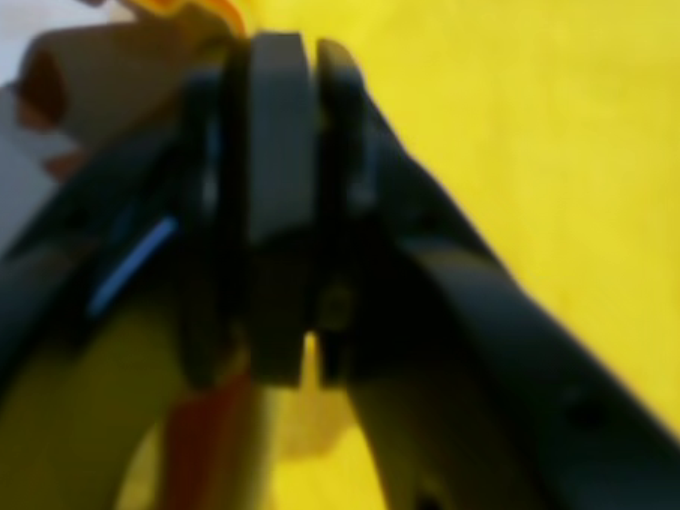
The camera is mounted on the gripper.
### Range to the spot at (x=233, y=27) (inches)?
4.6 in

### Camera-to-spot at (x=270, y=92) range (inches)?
3.8 in

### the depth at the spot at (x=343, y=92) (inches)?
3.9 in

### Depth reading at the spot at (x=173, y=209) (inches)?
3.5 in

